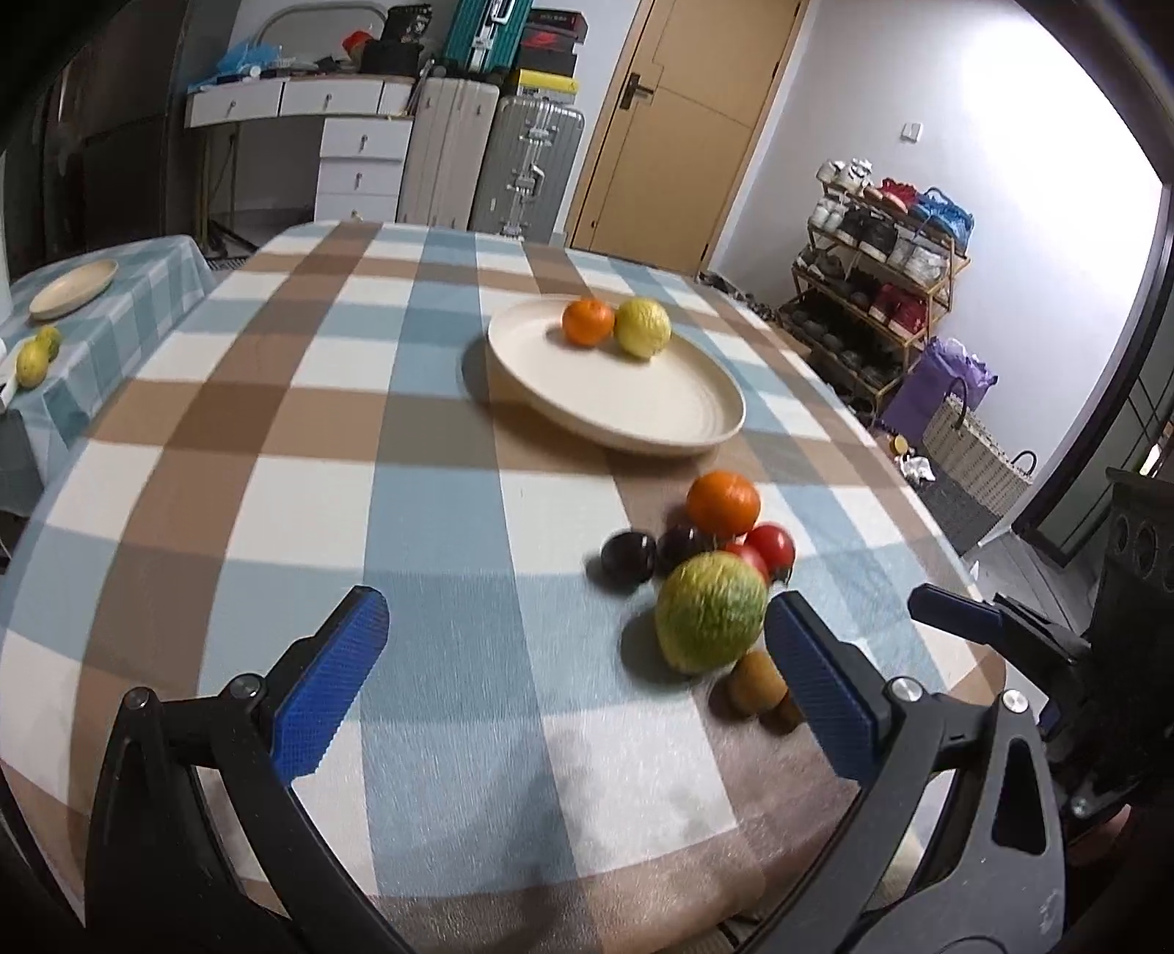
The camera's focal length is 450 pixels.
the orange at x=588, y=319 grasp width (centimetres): 4.2
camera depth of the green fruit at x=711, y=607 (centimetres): 15.9
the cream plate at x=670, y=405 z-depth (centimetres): 34.1
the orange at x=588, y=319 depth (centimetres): 34.9
